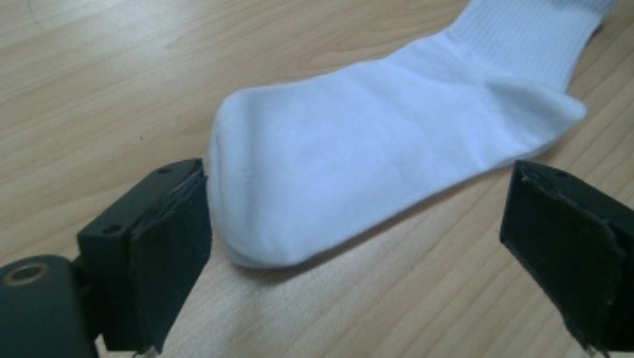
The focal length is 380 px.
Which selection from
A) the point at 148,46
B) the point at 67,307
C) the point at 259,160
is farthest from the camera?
the point at 148,46

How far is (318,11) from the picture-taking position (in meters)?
0.232

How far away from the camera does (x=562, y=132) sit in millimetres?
176

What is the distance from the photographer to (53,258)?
7.2 centimetres

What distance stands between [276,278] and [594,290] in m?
0.108

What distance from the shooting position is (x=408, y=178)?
0.554 ft

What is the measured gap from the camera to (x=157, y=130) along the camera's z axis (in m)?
0.183

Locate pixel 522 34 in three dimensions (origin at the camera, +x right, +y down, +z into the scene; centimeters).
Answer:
(12.0, -8.4, 21.9)

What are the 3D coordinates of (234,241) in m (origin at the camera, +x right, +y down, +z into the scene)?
(-0.030, 0.023, 0.140)

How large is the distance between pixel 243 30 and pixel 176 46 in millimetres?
37

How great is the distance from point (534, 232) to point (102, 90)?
197 mm

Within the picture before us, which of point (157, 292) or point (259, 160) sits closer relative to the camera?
point (157, 292)

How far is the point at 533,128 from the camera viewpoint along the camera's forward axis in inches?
7.13

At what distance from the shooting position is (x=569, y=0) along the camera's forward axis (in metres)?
0.231

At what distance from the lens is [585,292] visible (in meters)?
0.073

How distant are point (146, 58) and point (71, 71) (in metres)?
0.036

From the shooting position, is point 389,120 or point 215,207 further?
point 389,120

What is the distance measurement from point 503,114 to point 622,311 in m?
0.137

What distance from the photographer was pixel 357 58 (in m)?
0.214

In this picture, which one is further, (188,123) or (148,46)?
(148,46)

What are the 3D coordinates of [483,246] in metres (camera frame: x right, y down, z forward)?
(0.073, 0.030, 0.162)

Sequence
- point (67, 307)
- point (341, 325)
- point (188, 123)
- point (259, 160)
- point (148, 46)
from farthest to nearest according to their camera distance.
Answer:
point (148, 46)
point (188, 123)
point (259, 160)
point (341, 325)
point (67, 307)

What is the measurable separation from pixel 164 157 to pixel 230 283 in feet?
0.221
